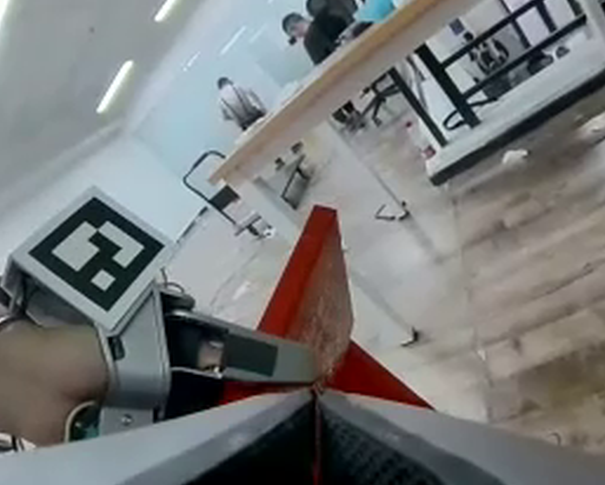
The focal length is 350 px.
For this image, determine the depth of the spot at pixel x=490, y=196.
1. 77 centimetres 2. 49 centimetres 3. 121 centimetres 4. 191 centimetres
3. 121 centimetres
Could you estimate how far the spot at pixel x=71, y=109 is from the camera?
1. 383 centimetres 2. 269 centimetres 3. 780 centimetres 4. 547 centimetres
4. 547 centimetres
Find the distance between the spot at pixel x=52, y=3 and the camera.
1. 325 centimetres 2. 113 centimetres 3. 552 centimetres 4. 192 centimetres
1. 325 centimetres
Work out whether the spot at pixel x=165, y=20 or the spot at pixel x=361, y=130 is the more distant one.
1. the spot at pixel x=361, y=130 2. the spot at pixel x=165, y=20
2. the spot at pixel x=165, y=20
Can you estimate how far the spot at pixel x=295, y=173 is from the spot at pixel x=71, y=109?
1. 717 centimetres 2. 497 centimetres 3. 1035 centimetres 4. 1494 centimetres
2. 497 centimetres
What distance separates the spot at pixel x=165, y=20 from the spot at pixel x=490, y=196?
1. 68 centimetres 2. 582 centimetres 3. 284 centimetres 4. 138 centimetres
2. 582 centimetres
Work out how much farther the spot at pixel x=269, y=83 lies from the camera than the spot at pixel x=295, y=173 does.
1. 138 centimetres 2. 226 centimetres
2. 226 centimetres
Determine the distance from the spot at pixel x=269, y=83 to the spot at pixel x=361, y=130.
1. 287 centimetres 2. 156 centimetres 3. 85 centimetres 4. 46 centimetres
1. 287 centimetres
